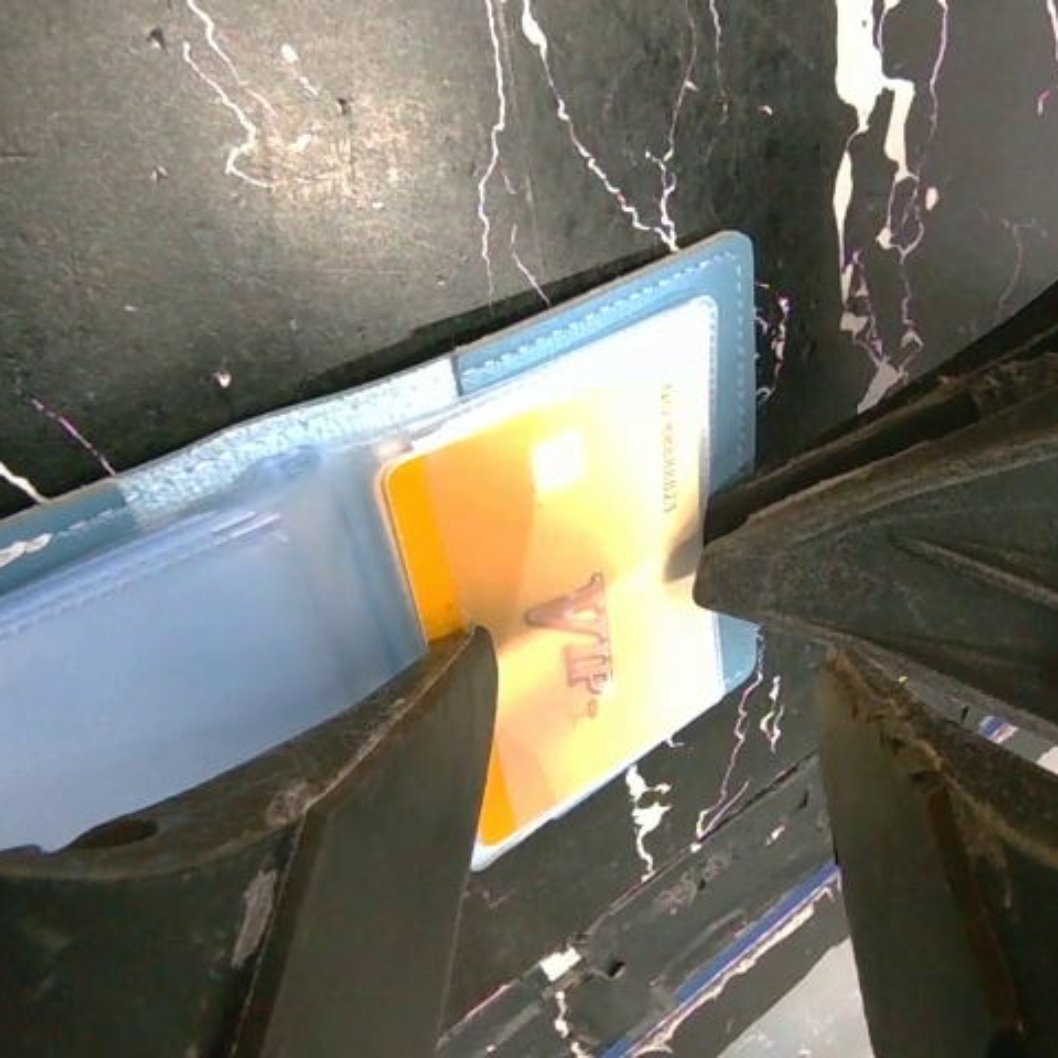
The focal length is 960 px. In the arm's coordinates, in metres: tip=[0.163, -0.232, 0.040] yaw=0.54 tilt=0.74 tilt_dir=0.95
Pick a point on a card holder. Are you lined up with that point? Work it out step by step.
Card holder: pixel (20, 684)
Where the gripper would land if it went straight down: (574, 592)
Error right in the picture ≈ -0.077 m
Error up in the picture ≈ 0.022 m (as if seen from straight overhead; perspective puts the point's pixel below the landing spot)
Picture right, in the arm's axes = (cos(yaw), sin(yaw)) = (cos(0.54), sin(0.54)) = (0.858, 0.514)
Picture up, in the arm's axes = (-sin(yaw), cos(yaw)) = (-0.514, 0.858)
Move = error right × picture right + error up × picture up = -0.077 × (0.858, 0.514) + 0.022 × (-0.514, 0.858) = (-0.077, -0.021) m
New position = tip + move = (0.163, -0.232) + (-0.077, -0.021) = (0.086, -0.253) m
Distance to move = √((-0.077)² + (-0.021)²) = 0.080 m
Lined up (within 0.02 m)? 0.080 ≥ 0.02, so no
